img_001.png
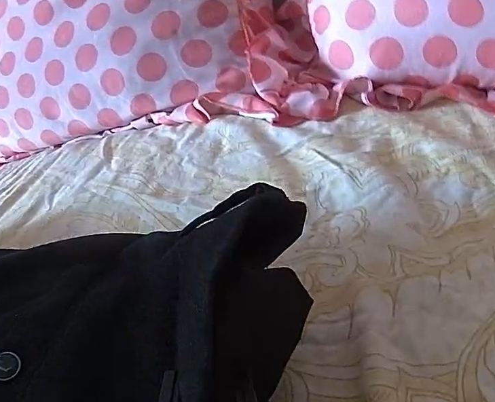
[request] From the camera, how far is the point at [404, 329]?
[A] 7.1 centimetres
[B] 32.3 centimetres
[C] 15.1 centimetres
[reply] [C]
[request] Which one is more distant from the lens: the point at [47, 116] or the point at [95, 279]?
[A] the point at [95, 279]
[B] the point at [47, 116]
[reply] [B]
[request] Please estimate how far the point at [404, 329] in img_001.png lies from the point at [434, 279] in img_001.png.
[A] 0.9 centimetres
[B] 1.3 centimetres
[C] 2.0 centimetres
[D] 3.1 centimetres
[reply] [D]
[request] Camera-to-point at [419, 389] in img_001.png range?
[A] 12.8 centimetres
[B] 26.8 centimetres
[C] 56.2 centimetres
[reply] [A]
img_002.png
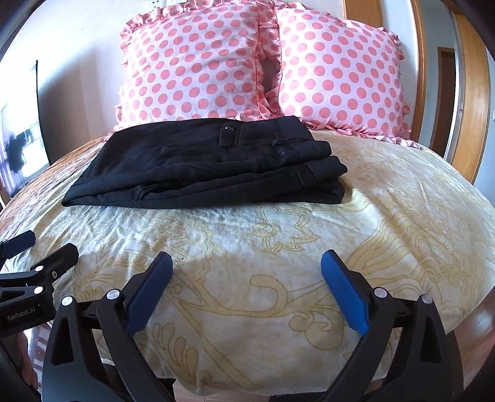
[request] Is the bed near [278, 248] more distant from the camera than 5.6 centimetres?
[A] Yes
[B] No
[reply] [A]
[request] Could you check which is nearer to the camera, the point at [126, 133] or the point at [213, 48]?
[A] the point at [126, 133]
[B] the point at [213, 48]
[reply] [A]
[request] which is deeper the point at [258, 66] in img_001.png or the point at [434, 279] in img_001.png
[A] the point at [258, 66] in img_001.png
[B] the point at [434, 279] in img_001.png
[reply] [A]
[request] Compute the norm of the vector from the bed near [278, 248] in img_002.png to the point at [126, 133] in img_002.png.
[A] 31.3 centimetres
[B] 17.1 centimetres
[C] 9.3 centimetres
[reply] [A]
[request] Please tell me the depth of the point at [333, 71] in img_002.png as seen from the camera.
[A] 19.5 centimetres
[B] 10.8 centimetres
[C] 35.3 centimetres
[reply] [C]
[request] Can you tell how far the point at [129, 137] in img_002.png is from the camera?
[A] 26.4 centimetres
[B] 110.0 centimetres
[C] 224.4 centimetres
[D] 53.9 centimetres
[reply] [A]
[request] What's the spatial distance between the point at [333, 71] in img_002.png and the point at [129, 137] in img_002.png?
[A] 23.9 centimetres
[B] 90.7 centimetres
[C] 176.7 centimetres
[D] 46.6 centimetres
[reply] [D]
